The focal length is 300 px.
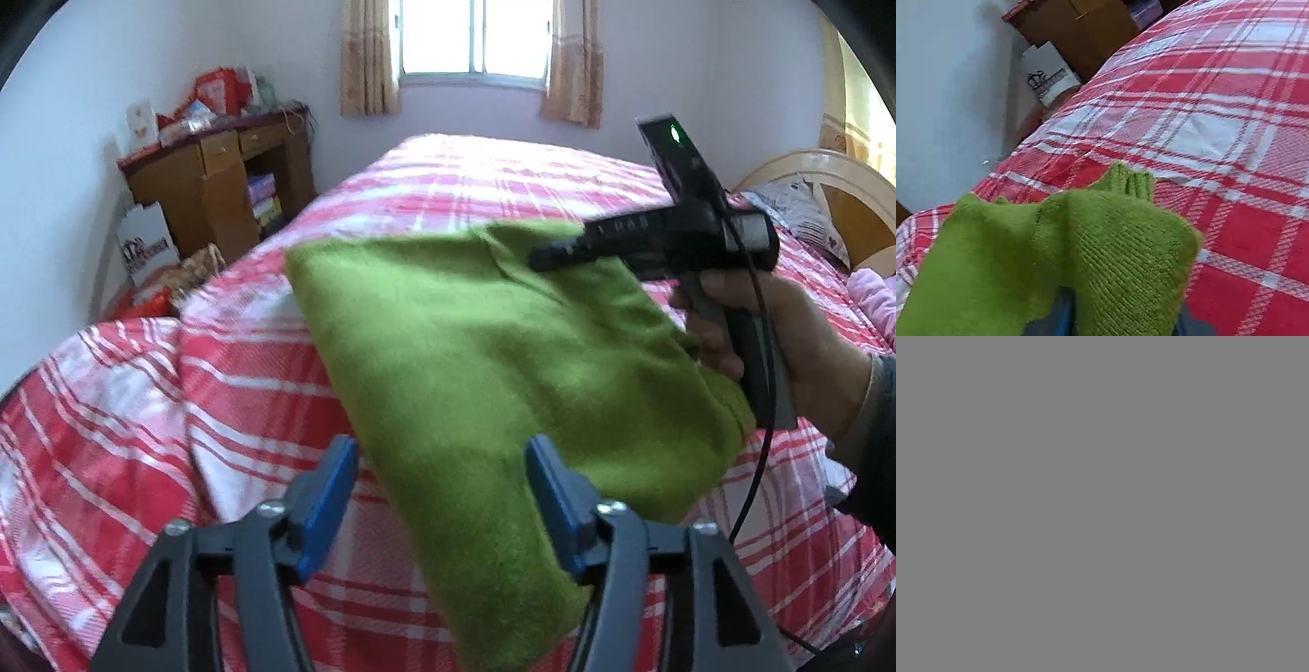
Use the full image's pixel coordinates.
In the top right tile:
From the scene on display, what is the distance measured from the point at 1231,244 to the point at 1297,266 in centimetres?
3.6

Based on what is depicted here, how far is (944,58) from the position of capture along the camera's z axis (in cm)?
149.9

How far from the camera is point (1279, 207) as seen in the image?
13.6 cm

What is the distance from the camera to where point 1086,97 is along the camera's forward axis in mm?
380

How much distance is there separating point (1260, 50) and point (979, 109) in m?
1.697

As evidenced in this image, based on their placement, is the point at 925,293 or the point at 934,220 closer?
the point at 925,293

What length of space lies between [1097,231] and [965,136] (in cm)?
175.0

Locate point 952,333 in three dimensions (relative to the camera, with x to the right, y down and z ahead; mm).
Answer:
(-87, 89, 137)

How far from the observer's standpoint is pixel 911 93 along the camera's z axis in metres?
1.409

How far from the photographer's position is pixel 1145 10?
1648 millimetres

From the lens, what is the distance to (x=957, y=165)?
1630mm

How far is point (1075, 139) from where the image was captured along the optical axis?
28.4 cm

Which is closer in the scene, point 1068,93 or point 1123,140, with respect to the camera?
point 1123,140

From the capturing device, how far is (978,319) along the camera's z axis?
140 mm

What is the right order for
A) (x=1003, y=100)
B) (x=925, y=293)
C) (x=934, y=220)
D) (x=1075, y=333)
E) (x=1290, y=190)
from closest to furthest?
(x=1075, y=333), (x=1290, y=190), (x=925, y=293), (x=934, y=220), (x=1003, y=100)

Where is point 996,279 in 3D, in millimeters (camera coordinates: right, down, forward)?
(-61, 60, 154)

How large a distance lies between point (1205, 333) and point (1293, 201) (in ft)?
0.315
